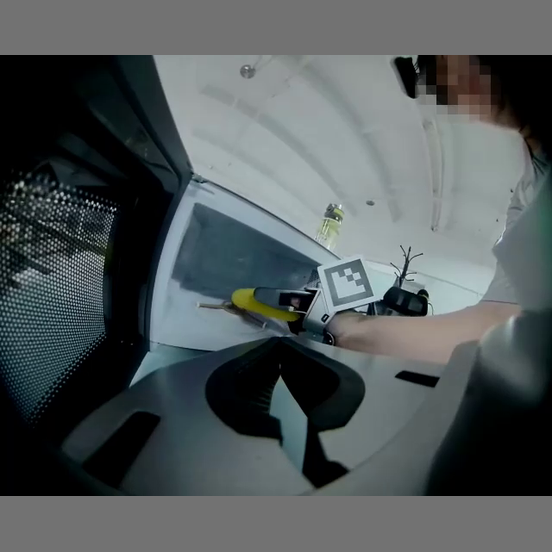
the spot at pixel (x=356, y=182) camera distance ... 2.64 meters
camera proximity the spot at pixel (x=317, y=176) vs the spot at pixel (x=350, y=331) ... the spot at pixel (x=350, y=331)
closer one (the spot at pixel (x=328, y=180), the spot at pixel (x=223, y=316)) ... the spot at pixel (x=223, y=316)
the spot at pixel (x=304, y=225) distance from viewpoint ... 5.86 meters
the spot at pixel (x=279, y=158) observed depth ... 2.82 meters
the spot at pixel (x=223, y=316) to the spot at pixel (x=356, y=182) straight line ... 4.03 meters
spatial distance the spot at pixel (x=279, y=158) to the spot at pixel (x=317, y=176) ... 1.15 meters
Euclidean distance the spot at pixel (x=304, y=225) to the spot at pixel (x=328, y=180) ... 2.86 meters
